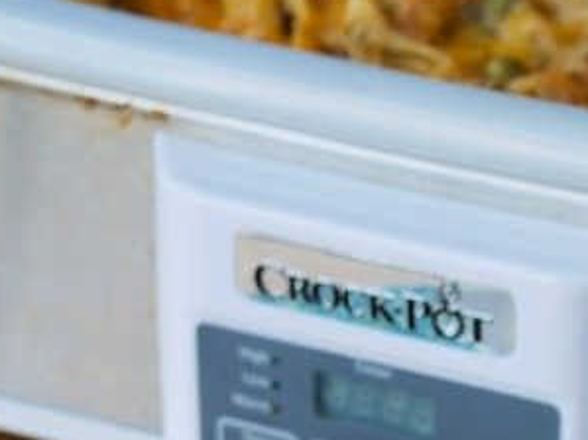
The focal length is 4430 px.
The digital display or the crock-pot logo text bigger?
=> The crock-pot logo text.
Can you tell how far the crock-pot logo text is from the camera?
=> 1.166 m.
